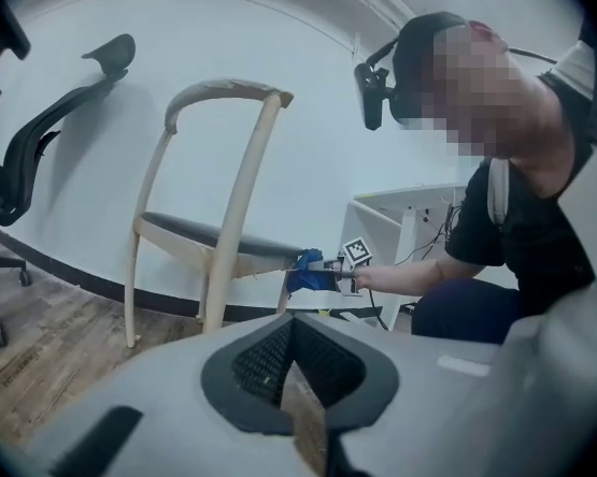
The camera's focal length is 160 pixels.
Which is at less depth: the point at (x=398, y=231) or the point at (x=236, y=99)?
The point at (x=236, y=99)
I want to know how far the point at (x=238, y=165) is from the camera. Spell it out.
Sixty-five centimetres
Give the 3D distance separating the point at (x=308, y=226) and the point at (x=238, y=165). Spell it out.
Forty-five centimetres
How much more depth does the point at (x=338, y=131) have than the point at (x=212, y=124)? Spell it out.
Thirty centimetres
Distance of the point at (x=230, y=155) from the lens? Spell it out.
Sixty-three centimetres
Under 60 centimetres from the camera, the point at (x=308, y=226)?
Nope
If I drew a straight line from the point at (x=338, y=131) to the point at (x=398, y=231), how long would it be? Spell it out.
Eighty-eight centimetres
Estimate the real-world distance between the point at (x=236, y=99) and the point at (x=230, y=155). Spell it out.
Thirty-one centimetres
